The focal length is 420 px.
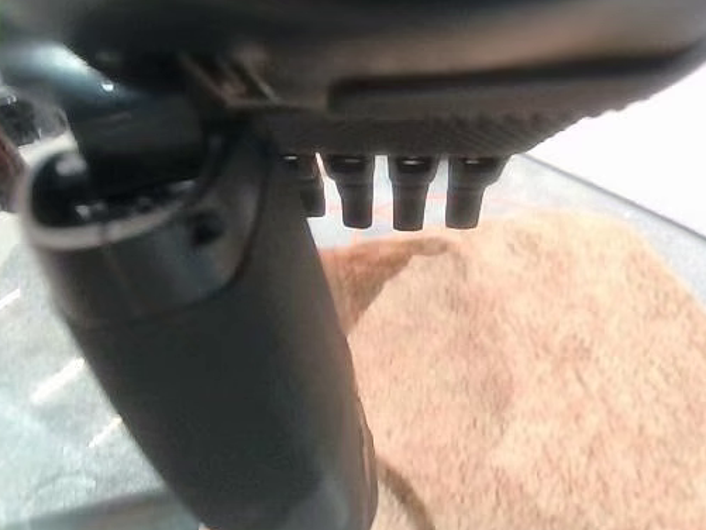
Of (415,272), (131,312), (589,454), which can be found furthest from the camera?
(415,272)

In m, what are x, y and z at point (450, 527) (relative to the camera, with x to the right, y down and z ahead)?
(0.036, 0.096, 0.156)

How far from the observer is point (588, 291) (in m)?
0.22

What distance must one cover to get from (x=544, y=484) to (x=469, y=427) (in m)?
0.03

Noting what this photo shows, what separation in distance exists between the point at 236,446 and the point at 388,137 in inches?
2.32

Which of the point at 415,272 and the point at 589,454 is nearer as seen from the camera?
the point at 589,454

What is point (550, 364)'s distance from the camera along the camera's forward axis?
198 millimetres

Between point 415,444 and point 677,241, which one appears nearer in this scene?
point 415,444

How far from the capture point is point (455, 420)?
0.604 feet

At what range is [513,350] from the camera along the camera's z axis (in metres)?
0.20

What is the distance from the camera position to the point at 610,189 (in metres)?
0.33

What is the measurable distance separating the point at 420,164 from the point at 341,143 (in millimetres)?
61

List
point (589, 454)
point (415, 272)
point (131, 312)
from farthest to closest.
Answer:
1. point (415, 272)
2. point (589, 454)
3. point (131, 312)

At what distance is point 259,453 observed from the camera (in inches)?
2.57

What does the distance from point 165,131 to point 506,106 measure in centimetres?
4.5

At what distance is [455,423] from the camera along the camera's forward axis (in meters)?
0.18

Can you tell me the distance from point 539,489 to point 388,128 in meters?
0.15

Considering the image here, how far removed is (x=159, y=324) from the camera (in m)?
0.05

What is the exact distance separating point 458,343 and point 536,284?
5.9 centimetres

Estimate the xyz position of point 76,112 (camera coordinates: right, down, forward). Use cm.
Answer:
(-3.2, -1.8, 5.1)

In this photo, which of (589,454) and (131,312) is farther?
(589,454)

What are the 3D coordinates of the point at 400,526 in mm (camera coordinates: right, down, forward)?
(18, 97, 159)

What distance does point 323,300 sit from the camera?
0.07m
